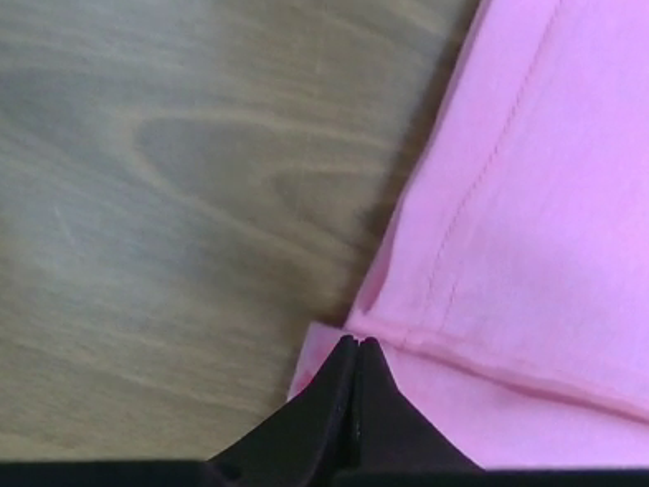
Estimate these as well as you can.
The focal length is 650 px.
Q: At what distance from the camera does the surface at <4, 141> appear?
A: I'd estimate 158 mm.
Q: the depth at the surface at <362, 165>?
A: Close to 165 mm.
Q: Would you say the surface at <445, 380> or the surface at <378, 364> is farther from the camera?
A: The surface at <445, 380>.
